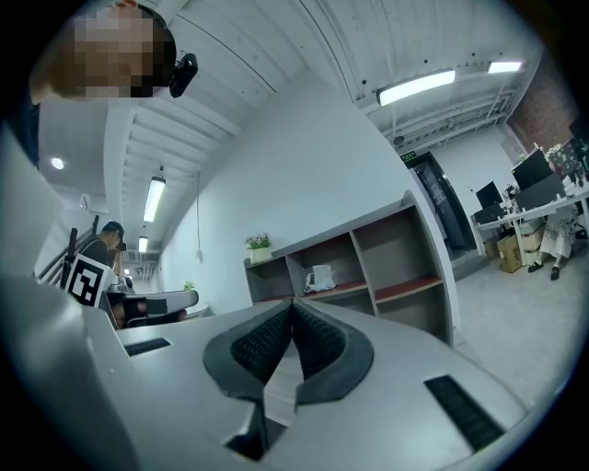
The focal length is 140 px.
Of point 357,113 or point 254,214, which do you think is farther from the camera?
point 254,214

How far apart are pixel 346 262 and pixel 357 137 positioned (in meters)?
0.662

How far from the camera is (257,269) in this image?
0.842 meters

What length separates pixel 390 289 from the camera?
1.525 feet

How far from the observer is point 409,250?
0.474 meters

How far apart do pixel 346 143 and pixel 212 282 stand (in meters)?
1.607

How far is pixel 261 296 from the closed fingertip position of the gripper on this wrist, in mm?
784

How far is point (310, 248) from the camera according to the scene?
26.07 inches

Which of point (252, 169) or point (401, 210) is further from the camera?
point (252, 169)

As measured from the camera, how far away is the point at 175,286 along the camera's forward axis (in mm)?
2051

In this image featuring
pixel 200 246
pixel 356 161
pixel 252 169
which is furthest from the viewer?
pixel 200 246

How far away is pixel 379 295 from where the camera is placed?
0.445 m

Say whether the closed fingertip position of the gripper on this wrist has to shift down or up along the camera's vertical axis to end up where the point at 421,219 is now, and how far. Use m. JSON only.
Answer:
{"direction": "up", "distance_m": 0.096}

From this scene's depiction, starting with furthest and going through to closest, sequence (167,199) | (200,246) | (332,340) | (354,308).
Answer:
(167,199), (200,246), (354,308), (332,340)

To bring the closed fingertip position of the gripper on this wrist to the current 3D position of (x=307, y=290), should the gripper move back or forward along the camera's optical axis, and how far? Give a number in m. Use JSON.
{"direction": "forward", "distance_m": 0.487}

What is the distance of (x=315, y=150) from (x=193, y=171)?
202.2cm

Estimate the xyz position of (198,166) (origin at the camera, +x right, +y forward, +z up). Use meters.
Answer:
(-1.444, 1.729, 0.995)

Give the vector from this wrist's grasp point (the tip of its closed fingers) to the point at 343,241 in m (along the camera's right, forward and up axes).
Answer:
(0.239, 0.529, 0.009)

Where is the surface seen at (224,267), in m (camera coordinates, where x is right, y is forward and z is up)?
(-0.625, 1.139, -0.311)

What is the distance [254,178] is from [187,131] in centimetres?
126.0

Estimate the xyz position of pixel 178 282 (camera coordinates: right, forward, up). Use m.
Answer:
(-2.045, 1.943, -0.890)

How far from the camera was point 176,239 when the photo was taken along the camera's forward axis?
2.103 metres

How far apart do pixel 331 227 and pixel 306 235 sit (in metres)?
0.141

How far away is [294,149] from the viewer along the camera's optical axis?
84.9cm

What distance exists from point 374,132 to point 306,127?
17.55 inches

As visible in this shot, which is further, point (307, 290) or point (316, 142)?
point (316, 142)

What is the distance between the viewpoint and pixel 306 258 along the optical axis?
0.725 meters
